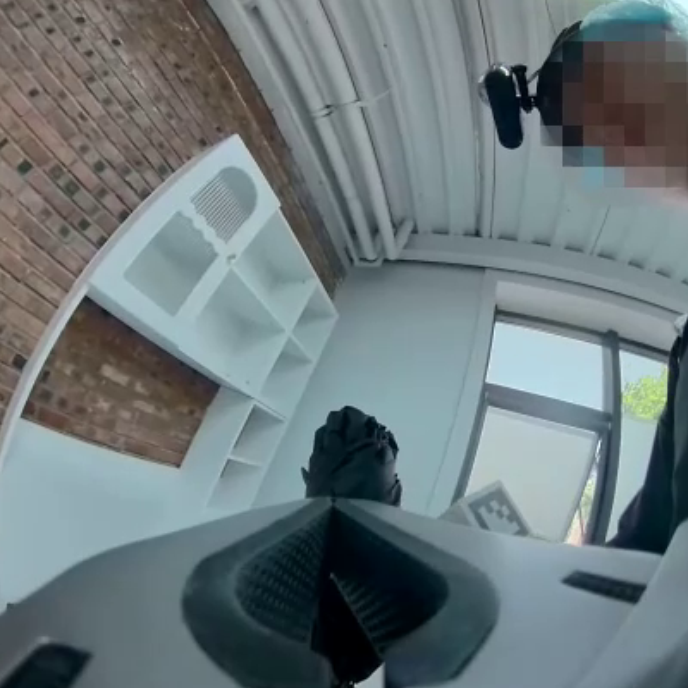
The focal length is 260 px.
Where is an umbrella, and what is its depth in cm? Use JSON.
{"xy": [355, 454], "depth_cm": 22.3}
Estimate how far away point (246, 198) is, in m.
0.779
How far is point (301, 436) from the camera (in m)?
1.489
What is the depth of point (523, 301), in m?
1.592
